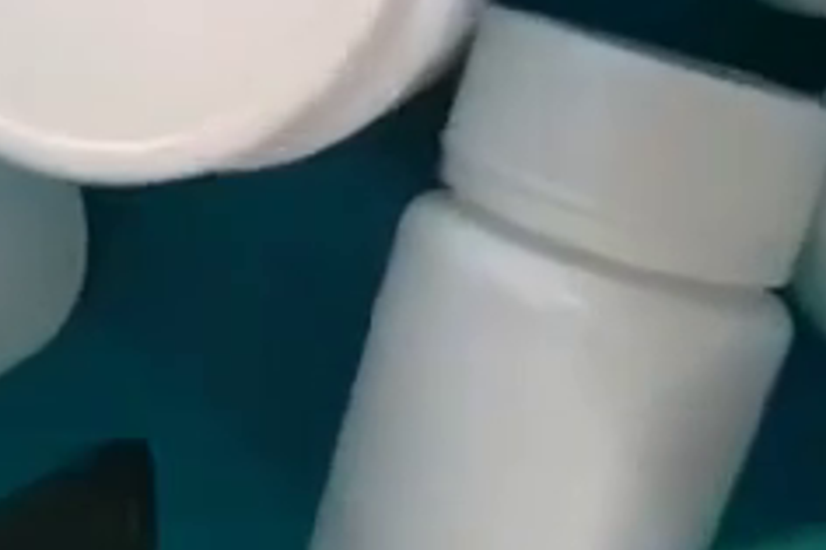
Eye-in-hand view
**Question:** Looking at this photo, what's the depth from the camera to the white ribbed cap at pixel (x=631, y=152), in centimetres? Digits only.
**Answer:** 8.7

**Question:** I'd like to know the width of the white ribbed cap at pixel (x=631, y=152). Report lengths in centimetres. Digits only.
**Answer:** 1.6

